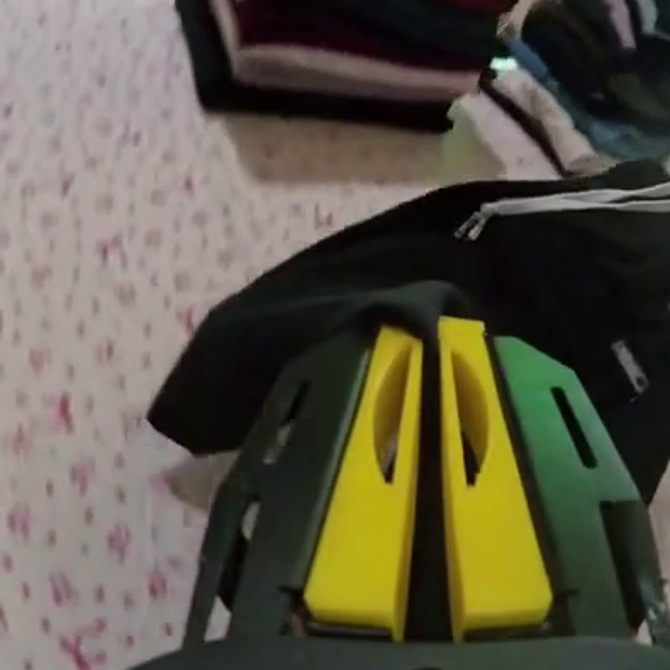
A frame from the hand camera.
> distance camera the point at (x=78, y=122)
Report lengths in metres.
The point at (x=78, y=122) is at a depth of 0.474m.
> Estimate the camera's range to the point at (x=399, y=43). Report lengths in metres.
The z-distance from the camera to the point at (x=399, y=43) is 0.529m.
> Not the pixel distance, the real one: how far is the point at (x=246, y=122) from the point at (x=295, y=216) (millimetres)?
As the crow flies, the point at (x=246, y=122) to the point at (x=295, y=216) is 162mm.
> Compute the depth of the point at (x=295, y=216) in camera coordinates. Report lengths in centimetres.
Seen from the camera, the point at (x=295, y=216) lies at a depth of 51.5cm.
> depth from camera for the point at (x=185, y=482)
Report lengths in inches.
Along the camera's viewing axis, the point at (x=185, y=482) is 13.3in out.
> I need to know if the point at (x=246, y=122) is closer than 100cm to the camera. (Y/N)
Y
